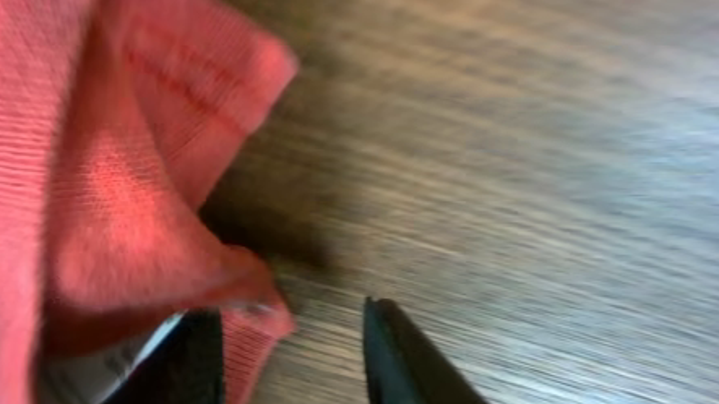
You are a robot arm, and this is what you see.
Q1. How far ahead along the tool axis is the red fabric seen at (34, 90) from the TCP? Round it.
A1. 2 centimeters

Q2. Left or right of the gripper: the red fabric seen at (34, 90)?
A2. left

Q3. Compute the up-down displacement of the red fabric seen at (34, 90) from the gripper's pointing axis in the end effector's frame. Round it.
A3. 4 centimeters up

